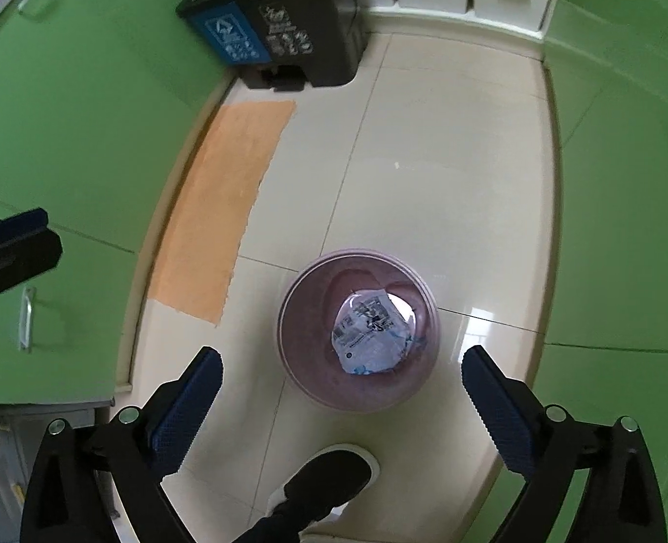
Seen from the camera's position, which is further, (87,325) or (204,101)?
(204,101)

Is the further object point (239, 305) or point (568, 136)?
point (239, 305)

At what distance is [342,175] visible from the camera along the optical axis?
62.7 cm

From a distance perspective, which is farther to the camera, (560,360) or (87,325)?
(87,325)

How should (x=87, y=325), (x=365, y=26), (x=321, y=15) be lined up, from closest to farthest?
(x=321, y=15) → (x=87, y=325) → (x=365, y=26)

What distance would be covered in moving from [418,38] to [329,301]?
0.789 meters

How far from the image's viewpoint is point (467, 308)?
516mm

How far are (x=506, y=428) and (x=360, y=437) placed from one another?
52.7 cm

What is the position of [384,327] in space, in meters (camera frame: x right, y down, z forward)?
(0.083, 0.091, 0.481)

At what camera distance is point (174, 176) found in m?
0.716

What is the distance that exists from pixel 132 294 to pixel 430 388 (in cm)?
75.4

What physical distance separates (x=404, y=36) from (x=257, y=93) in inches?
18.65

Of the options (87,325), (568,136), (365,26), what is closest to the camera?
(568,136)

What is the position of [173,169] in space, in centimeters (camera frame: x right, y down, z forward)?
(-44.1, -27.8, 70.1)

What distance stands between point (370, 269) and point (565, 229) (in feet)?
1.229

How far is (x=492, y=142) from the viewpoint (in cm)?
55.3

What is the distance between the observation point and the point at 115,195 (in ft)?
1.801

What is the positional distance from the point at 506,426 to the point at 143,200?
81.2 centimetres

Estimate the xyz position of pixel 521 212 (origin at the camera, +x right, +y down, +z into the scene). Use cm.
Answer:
(38.1, -12.0, 51.5)

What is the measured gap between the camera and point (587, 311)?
0.299 meters

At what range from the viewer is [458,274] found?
0.531 m

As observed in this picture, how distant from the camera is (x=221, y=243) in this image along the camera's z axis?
26.59 inches

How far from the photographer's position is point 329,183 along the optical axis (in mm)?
631
